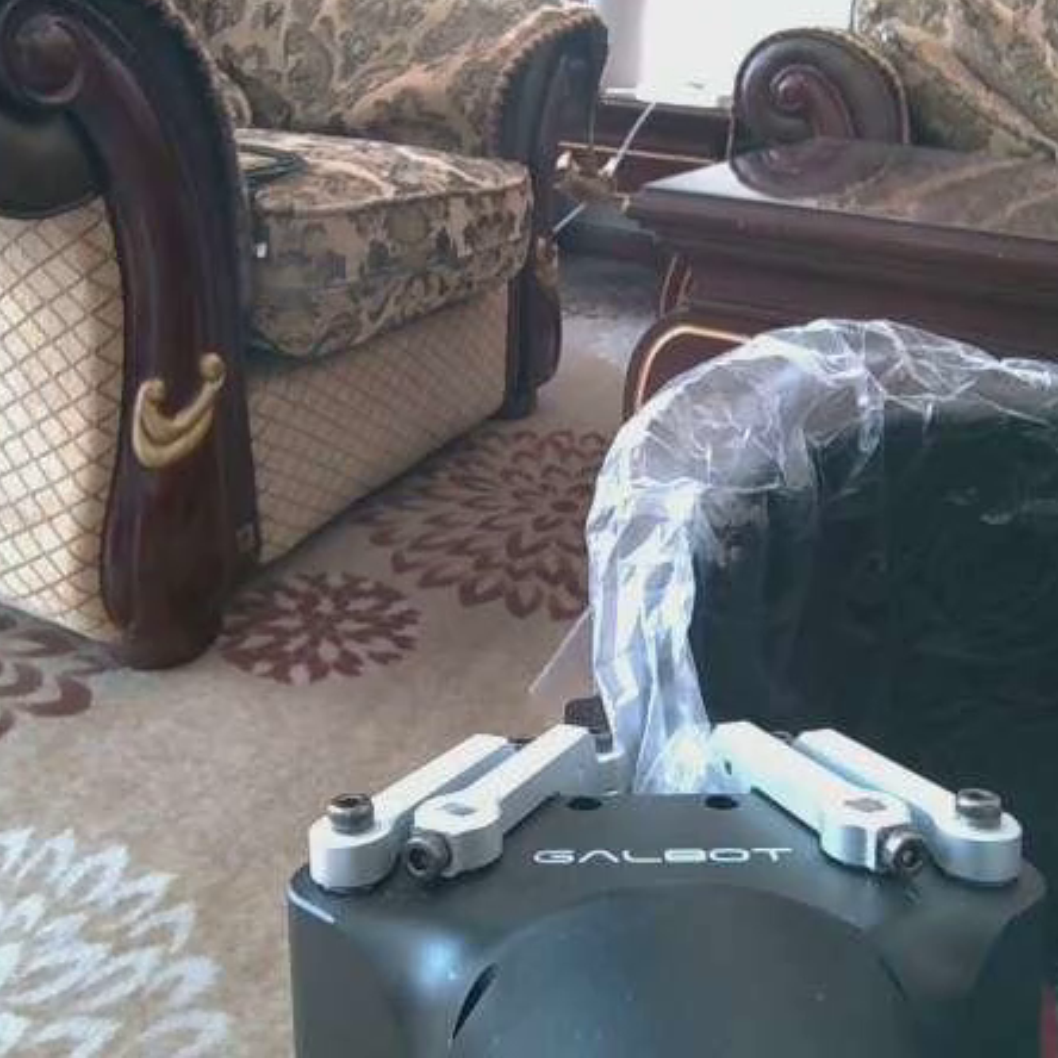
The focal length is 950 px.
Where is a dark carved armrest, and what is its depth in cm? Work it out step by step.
Pixel: (808, 82)
Edge pixels: (737, 87), (899, 84)
Apparent size = sqrt((899 - 737)^2 + (87 - 84)^2) = 162 px
Actual size: about 30.0 cm
Depth = focal length * actual size / apparent size = 950 * 30.0 / 162 = 175.9 cm
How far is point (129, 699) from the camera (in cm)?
92.0
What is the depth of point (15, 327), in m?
0.828
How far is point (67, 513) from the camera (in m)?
0.846
